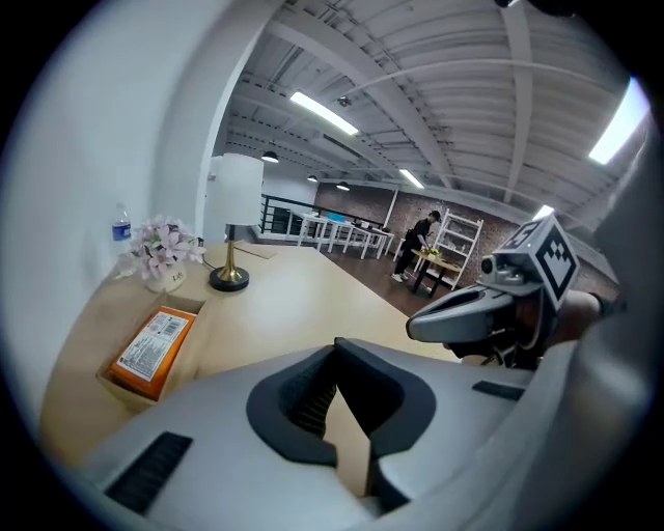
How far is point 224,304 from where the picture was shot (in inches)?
14.37

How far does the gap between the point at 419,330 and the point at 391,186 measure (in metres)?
7.144

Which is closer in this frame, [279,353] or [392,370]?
[392,370]

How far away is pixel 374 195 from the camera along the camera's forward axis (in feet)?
20.623

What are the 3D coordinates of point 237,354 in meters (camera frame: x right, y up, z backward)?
(-0.192, -0.176, -0.256)

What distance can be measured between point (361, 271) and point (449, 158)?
3746 millimetres

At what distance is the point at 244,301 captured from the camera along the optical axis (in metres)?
0.405

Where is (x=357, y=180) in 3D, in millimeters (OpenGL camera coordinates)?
(990, 3594, -6132)

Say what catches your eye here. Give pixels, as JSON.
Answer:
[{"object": "pack", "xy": [154, 343]}]

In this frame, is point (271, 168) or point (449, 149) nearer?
point (449, 149)

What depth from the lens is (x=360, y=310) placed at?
53.4cm

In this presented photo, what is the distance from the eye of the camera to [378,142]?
11.723 feet

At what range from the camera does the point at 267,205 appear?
3418 mm

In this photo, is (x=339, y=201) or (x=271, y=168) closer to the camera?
(x=271, y=168)

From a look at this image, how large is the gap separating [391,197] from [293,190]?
4026 millimetres

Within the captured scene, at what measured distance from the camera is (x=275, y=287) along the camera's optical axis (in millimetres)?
516

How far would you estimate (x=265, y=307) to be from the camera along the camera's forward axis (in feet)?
1.357

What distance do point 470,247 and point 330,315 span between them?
6.542m
